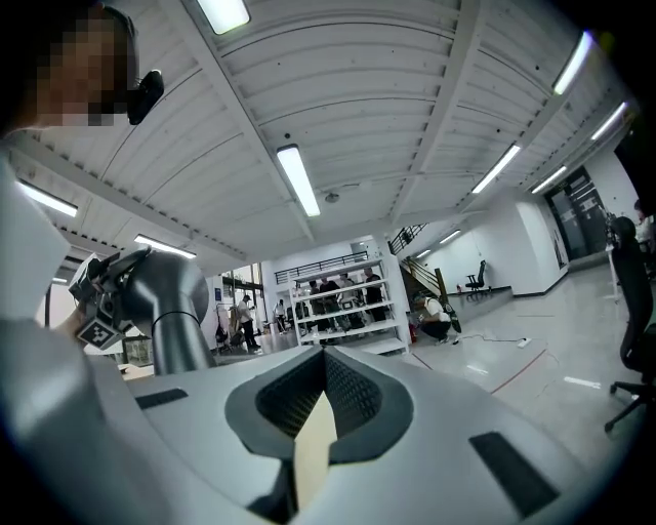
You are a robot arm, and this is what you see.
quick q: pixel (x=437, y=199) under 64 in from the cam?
No

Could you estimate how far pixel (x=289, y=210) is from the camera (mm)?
About 2680 mm from the camera.

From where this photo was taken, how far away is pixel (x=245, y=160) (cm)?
About 149.8 cm.

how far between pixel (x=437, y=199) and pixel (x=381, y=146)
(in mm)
Estimated: 2375 mm.

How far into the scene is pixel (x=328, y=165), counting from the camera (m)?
Around 1.881 m.

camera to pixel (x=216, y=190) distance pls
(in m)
About 1.772 m.

